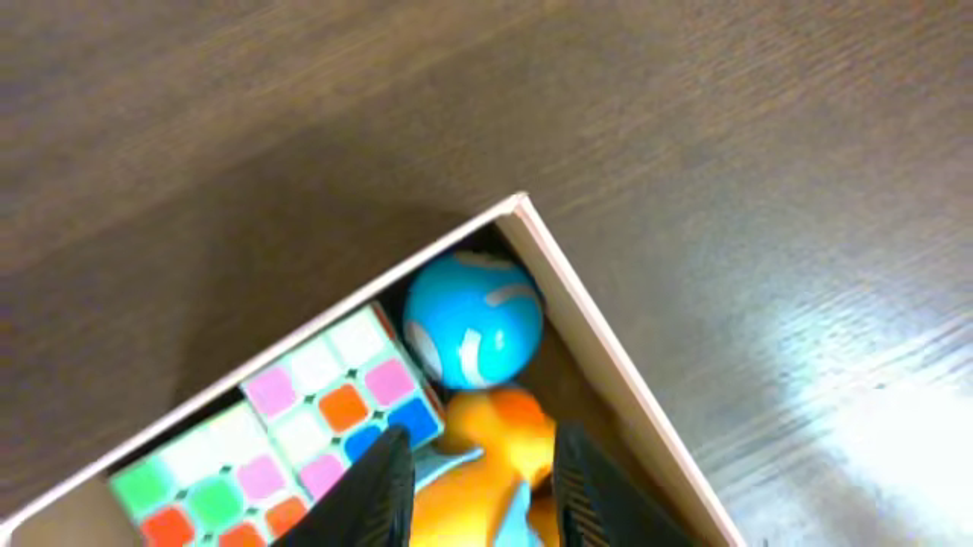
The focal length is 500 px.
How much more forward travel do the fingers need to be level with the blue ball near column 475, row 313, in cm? 9.0cm
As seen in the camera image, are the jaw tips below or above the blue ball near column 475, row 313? below
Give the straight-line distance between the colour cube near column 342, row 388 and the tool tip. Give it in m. 0.104m
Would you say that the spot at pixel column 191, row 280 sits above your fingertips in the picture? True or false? true
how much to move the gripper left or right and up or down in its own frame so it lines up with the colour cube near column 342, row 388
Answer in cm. 5.3cm to the left, 4.7cm down
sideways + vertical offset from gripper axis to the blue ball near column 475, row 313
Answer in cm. 0.4cm to the left, 2.3cm down
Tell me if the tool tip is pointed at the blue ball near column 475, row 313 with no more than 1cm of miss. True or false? false
